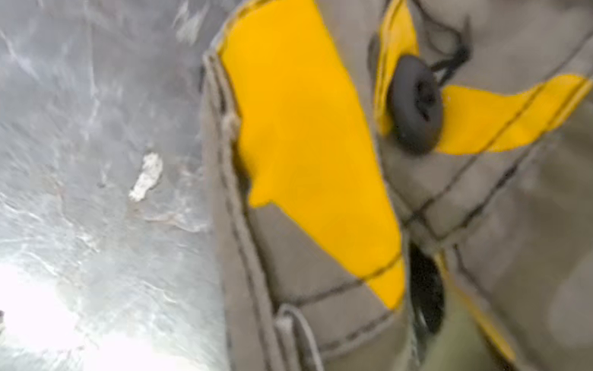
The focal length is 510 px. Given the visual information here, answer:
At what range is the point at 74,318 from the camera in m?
0.17

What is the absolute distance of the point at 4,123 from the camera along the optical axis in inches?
6.01

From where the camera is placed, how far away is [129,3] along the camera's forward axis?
155 millimetres

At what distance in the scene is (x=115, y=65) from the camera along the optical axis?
157 mm

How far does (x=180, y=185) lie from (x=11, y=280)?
58 mm

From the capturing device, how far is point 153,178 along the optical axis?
0.17m

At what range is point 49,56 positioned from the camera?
152mm

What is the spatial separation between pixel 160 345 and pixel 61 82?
0.09 m

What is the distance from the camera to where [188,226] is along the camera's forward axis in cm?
17.2

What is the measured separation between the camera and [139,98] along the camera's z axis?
0.16 metres

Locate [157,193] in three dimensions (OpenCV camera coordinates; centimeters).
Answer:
(-4.5, 0.2, 16.8)

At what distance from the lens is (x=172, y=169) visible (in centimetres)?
16.7

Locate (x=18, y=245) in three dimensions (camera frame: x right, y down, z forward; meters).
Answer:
(-0.086, 0.017, 0.160)

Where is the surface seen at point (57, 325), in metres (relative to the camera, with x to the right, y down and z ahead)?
(-0.077, 0.042, 0.168)
